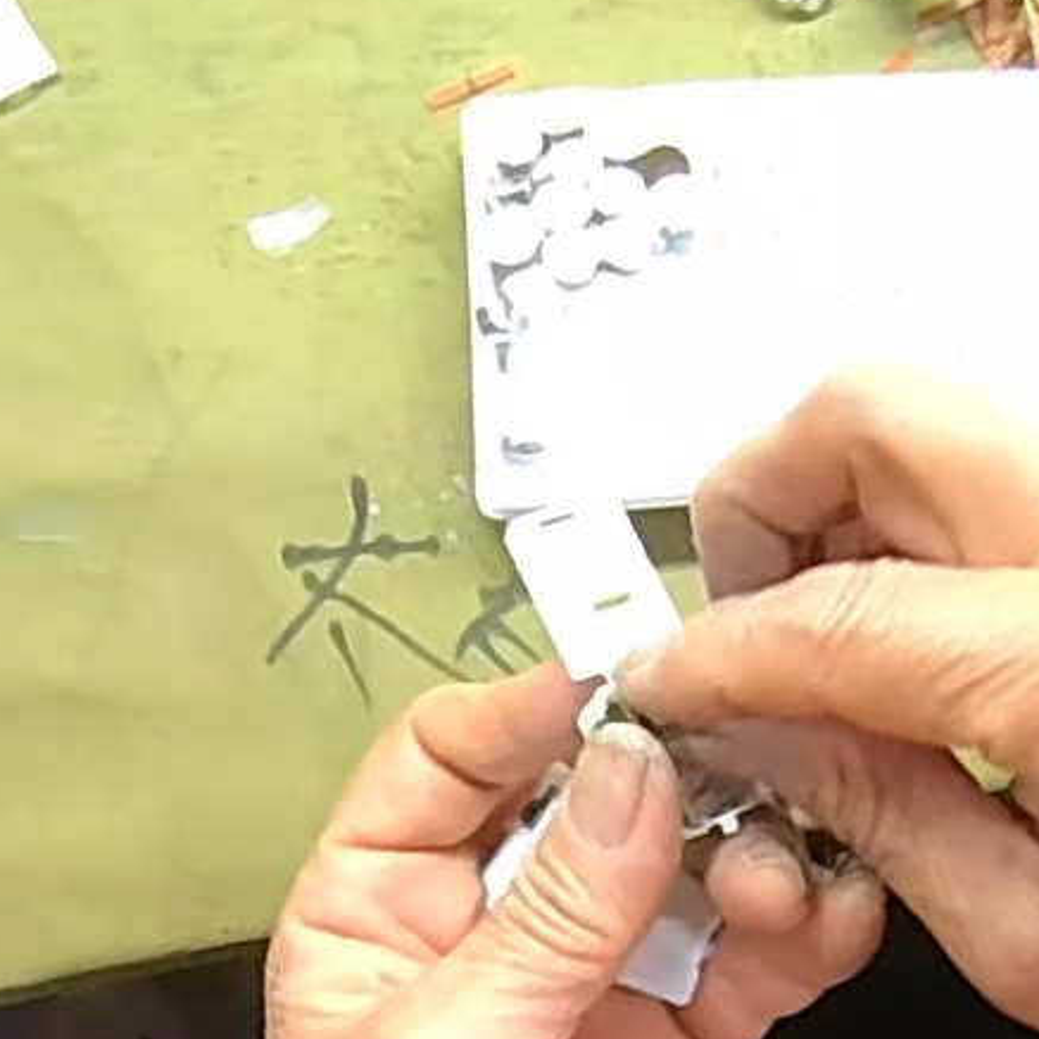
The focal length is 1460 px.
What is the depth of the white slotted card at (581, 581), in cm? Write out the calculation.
Opposite edges: (526, 513), (609, 676)
Physical size ≈ 2.9 cm
Size in pixels = √((609 - 526)² + (676 - 513)²) = 183 px
Depth = focal length × physical size / size in pixels = 1460 × 2.9 / 183 = 23.1 cm
